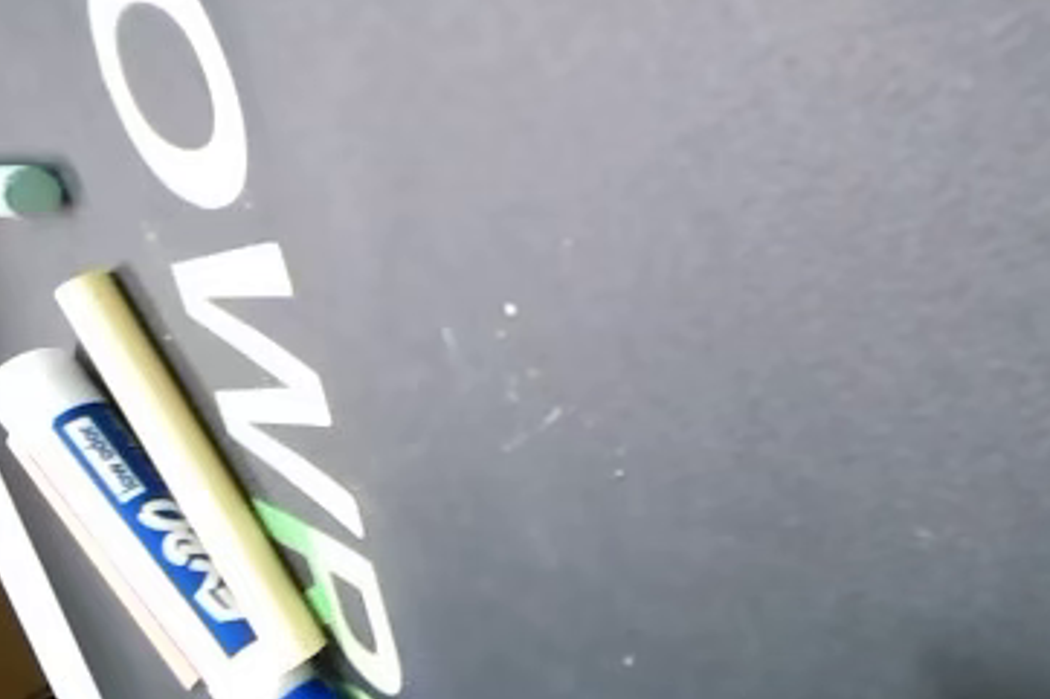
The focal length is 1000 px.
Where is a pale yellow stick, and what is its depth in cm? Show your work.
Position in the image: (91, 303)
Edge pixels: (76, 276), (307, 659)
Size in pixels = √((307 - 76)² + (659 - 276)²) = 447 px
Actual size ≈ 8.1 cm
Distance from the camera = focal length · actual size / size in pixels = 1000 · 8.1 / 447 = 18.1 cm
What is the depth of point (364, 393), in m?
0.142
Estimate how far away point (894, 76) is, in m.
0.073
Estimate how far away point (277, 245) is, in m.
0.142
